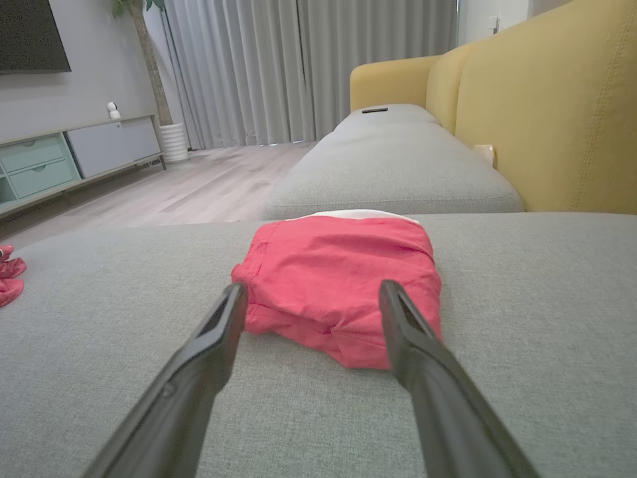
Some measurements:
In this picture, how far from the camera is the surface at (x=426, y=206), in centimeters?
65.8 cm

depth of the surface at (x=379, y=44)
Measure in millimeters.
3441 mm

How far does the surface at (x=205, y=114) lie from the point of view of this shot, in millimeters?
4026 mm

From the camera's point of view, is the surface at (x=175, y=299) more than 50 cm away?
no

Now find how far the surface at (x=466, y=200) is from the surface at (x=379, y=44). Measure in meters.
3.382 m

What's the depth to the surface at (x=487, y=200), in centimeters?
65.1 cm

